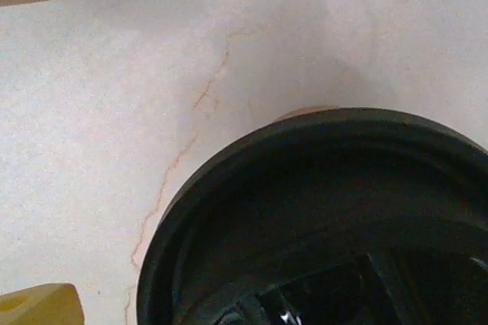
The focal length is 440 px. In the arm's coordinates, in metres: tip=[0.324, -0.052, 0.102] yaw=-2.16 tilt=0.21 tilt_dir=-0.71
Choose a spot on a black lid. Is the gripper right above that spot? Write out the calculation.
Black lid: pixel (351, 218)
Going straight down, the gripper lands at: (298, 307)
Offset right in the image ≈ 0.008 m
Offset up in the image ≈ 0.028 m
Image right, in the arm's axes = (cos(yaw), sin(yaw)) = (cos(-2.16), sin(-2.16)) = (-0.556, -0.831)
Image up, in the arm's axes = (-sin(yaw), cos(yaw)) = (0.831, -0.556)
Move = offset right * image right + offset up * image up = 0.008 * (-0.556, -0.831) + 0.028 * (0.831, -0.556) = (0.019, -0.022) m
New position = tip + move = (0.324, -0.052) + (0.019, -0.022) = (0.343, -0.074) m
Length of the move = sqrt(0.019^2 + (-0.022)^2) = 0.029 m
Lined up (within 0.02 m)? 0.029 >= 0.02, so no
